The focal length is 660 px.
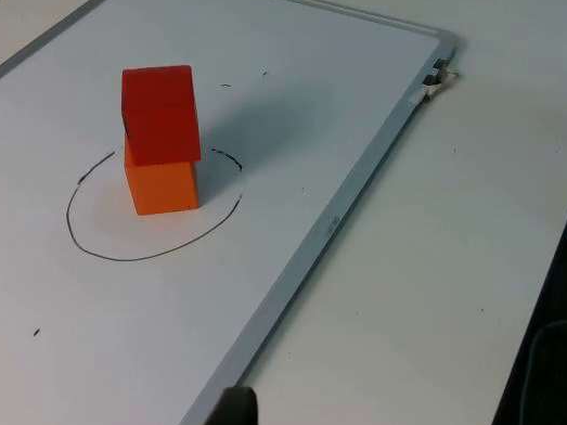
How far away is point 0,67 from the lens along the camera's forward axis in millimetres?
673

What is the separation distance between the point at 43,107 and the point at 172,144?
0.21 meters

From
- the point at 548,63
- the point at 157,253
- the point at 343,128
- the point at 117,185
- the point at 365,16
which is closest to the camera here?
the point at 157,253

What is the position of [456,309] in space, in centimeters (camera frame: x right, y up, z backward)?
(12.2, -6.8, -46.4)

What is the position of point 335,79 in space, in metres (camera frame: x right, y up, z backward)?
(0.050, 0.127, -0.645)

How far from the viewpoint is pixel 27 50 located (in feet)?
2.28

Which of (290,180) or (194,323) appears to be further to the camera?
(290,180)

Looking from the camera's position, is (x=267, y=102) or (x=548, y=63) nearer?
(x=267, y=102)

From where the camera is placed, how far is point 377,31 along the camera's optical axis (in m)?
0.70

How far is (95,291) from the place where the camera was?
47.4 centimetres

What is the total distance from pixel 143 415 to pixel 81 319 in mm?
89

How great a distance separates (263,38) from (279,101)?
4.22 inches

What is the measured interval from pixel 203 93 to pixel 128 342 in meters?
0.27

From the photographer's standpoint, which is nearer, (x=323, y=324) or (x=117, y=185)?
(x=323, y=324)

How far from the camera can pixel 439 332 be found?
17.80 inches

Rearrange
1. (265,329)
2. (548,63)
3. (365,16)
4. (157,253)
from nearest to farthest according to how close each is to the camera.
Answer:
(265,329)
(157,253)
(548,63)
(365,16)

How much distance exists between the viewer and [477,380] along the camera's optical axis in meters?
0.43

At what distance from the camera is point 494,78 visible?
2.127 ft

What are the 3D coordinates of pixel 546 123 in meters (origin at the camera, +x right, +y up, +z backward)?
(0.235, 0.079, -0.600)

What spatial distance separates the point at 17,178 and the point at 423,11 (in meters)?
0.45

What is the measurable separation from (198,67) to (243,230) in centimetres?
22.2

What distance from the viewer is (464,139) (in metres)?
0.59

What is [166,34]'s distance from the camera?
27.83 inches
